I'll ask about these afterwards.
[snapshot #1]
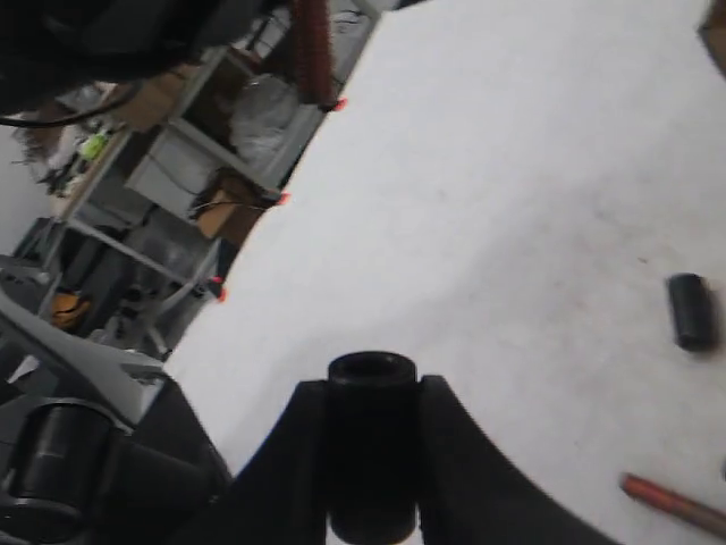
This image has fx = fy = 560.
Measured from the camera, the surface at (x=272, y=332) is 58.5 centimetres away.
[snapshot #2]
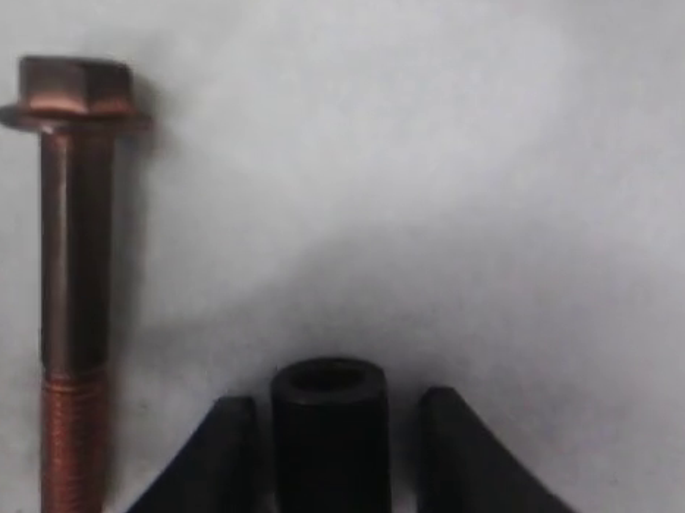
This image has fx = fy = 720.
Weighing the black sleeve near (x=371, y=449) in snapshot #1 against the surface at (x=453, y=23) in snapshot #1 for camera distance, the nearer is the black sleeve near (x=371, y=449) in snapshot #1.
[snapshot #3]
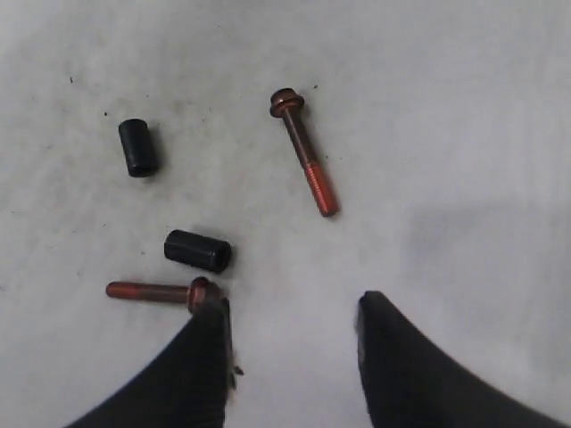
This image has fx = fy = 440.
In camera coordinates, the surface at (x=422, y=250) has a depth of 19.7 centimetres.
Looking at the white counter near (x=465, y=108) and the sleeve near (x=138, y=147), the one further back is the sleeve.
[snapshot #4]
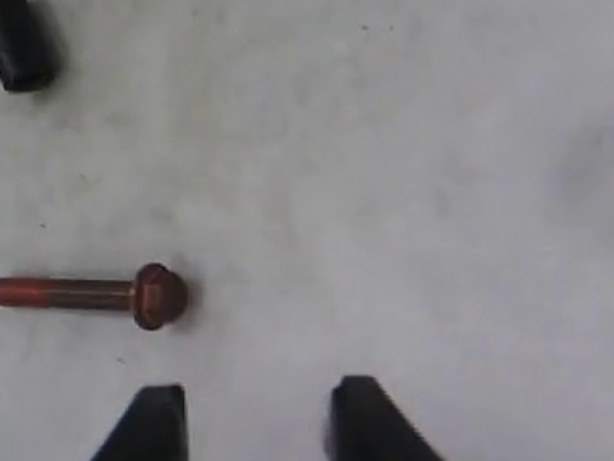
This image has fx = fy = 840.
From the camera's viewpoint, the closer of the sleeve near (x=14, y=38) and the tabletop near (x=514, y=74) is the tabletop.
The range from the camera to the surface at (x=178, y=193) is 25.6 centimetres.
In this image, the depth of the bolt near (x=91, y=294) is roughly 25.2 centimetres.
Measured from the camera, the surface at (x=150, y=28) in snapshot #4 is 26.0 centimetres away.
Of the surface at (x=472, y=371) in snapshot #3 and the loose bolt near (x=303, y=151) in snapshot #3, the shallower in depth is the surface at (x=472, y=371) in snapshot #3.
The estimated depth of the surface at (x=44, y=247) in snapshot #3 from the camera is 26.9 centimetres.
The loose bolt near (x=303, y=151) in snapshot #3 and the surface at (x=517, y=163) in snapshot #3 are 9.6 centimetres apart.
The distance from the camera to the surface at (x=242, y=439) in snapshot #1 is 52.1 centimetres.
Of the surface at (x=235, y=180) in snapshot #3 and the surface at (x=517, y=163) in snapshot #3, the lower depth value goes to the surface at (x=517, y=163) in snapshot #3.
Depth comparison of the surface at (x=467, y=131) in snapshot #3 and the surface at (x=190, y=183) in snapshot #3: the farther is the surface at (x=190, y=183) in snapshot #3.
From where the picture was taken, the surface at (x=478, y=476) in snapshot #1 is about 7.9 centimetres away.
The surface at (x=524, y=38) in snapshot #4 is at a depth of 22.0 centimetres.
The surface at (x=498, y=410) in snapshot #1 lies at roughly 33.5 centimetres from the camera.
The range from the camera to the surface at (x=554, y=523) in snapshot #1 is 6.7 centimetres.
